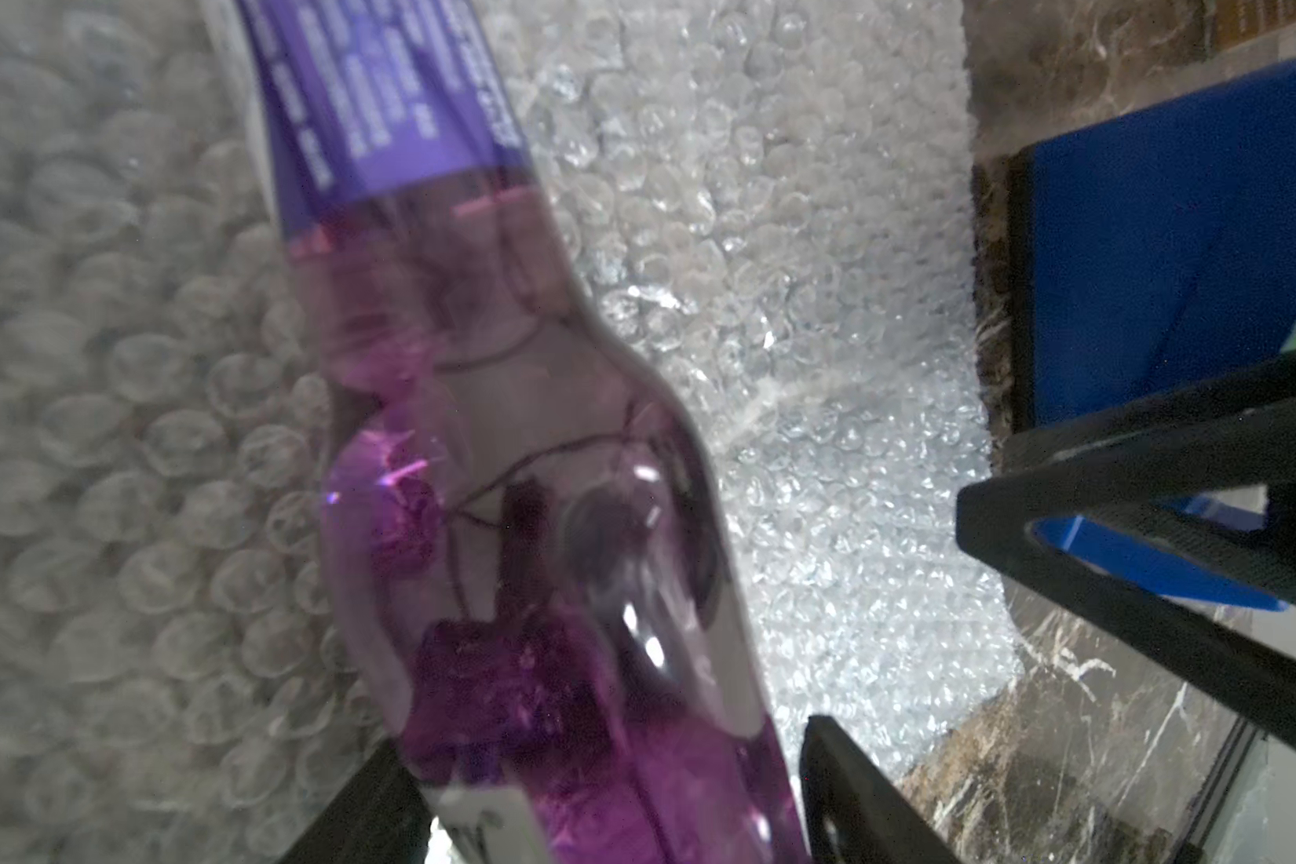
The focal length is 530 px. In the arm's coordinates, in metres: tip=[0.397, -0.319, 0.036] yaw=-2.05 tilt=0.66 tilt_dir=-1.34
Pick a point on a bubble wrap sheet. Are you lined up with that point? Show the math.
Bubble wrap sheet: at (122, 720)
Where the gripper would land if lowered straight down: (568, 695)
Offset right in the image ≈ -0.071 m
Offset up in the image ≈ 0.015 m, ignoring height (the point only appears below the landing spot because of the viewpoint)
Image right, in the arm's axes = (cos(yaw), sin(yaw)) = (cos(-2.05), sin(-2.05)) = (-0.461, -0.887)
Image up, in the arm's axes = (-sin(yaw), cos(yaw)) = (0.887, -0.461)
Move = offset right · image right + offset up · image up = -0.071 · (-0.461, -0.887) + 0.015 · (0.887, -0.461) = (0.046, 0.056) m
New position = tip + move = (0.397, -0.319) + (0.046, 0.056) = (0.443, -0.263) m
Length of the move = √(0.046² + 0.056²) = 0.072 m
Lined up (within 0.02 m)? 0.072 ≥ 0.02, so no
